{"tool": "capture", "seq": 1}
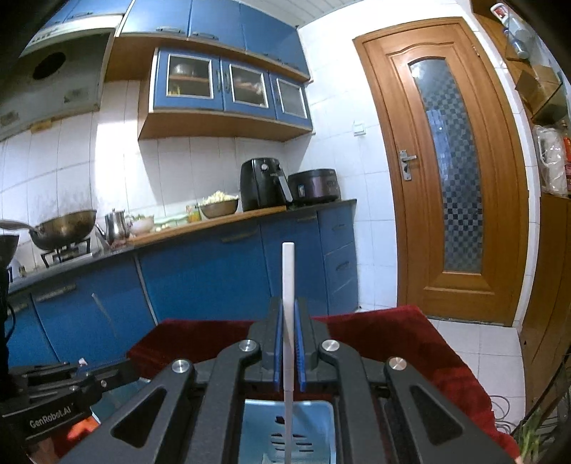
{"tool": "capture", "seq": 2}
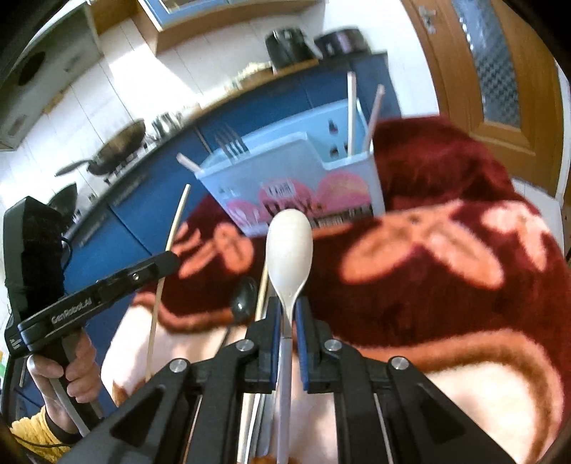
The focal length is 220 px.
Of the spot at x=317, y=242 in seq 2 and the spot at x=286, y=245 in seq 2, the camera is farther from the spot at x=317, y=242 in seq 2.
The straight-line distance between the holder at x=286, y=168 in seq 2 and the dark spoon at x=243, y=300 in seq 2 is 13 centimeters.
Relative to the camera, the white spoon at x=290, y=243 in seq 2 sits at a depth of 13 centimeters.
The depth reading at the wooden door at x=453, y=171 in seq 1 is 88 centimeters.
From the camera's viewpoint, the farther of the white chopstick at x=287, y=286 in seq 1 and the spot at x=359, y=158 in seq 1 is the spot at x=359, y=158 in seq 1.
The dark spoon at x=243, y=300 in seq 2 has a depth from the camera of 20 centimeters.
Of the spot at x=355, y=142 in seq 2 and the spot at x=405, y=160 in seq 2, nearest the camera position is the spot at x=355, y=142 in seq 2.
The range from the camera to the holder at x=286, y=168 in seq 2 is 19 centimeters.
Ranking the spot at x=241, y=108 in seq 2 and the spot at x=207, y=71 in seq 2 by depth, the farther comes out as the spot at x=207, y=71 in seq 2.
